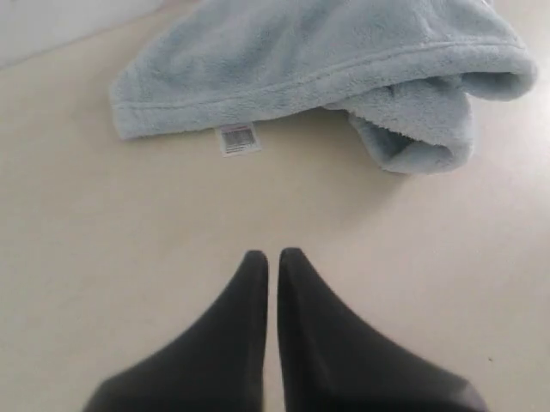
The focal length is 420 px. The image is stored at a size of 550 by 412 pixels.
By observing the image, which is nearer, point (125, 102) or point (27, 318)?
point (27, 318)

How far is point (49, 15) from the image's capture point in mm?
275

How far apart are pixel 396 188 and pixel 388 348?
0.260 meters

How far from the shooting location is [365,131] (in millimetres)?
324

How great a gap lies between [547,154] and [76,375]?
1.261 feet

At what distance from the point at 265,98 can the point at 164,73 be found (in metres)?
0.073

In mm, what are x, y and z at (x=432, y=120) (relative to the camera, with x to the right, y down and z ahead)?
(102, -42, 271)

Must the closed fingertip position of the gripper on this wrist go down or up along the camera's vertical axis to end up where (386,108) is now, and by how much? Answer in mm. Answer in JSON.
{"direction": "up", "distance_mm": 82}

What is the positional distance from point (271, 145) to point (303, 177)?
33 mm

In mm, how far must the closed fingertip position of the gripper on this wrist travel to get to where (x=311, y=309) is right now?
38

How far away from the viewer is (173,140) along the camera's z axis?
11.59 inches

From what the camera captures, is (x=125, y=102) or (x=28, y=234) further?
(x=125, y=102)

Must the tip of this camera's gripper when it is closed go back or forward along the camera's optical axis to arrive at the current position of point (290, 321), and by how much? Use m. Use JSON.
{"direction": "back", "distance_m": 0.029}

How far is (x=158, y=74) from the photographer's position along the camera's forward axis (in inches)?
11.63

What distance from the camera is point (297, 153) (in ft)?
1.021

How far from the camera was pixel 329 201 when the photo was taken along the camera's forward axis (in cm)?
30.0

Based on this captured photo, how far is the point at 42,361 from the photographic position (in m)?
0.224

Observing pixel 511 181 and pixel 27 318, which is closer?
pixel 27 318

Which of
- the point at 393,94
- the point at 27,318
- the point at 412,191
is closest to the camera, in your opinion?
the point at 27,318

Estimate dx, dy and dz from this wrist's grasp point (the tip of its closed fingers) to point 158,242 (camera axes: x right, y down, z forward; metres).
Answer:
(-0.073, 0.003, 0.143)

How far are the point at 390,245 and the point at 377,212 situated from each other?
0.025m

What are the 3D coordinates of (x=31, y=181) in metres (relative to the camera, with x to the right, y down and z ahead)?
(-0.148, -0.003, 0.262)

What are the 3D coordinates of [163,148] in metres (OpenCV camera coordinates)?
(-0.075, -0.026, 0.290)

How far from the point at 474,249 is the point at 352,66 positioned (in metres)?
0.159

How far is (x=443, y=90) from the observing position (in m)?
0.272

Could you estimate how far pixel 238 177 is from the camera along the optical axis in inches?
11.52

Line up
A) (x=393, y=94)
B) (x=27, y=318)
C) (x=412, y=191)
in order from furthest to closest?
(x=412, y=191), (x=393, y=94), (x=27, y=318)
